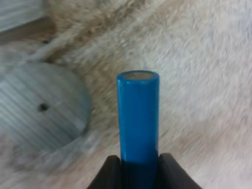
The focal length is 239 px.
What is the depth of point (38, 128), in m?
0.133
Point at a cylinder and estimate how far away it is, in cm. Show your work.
Position in the image: (138, 118)
Endpoints: (119, 129), (158, 129)
Apparent size = 158 - 119 = 39 px
True size ≈ 1.4 cm
Distance = focal length * true size / apparent size = 239 * 1.4 / 39 = 8.6 cm
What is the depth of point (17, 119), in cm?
13.1
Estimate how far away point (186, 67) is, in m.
0.166
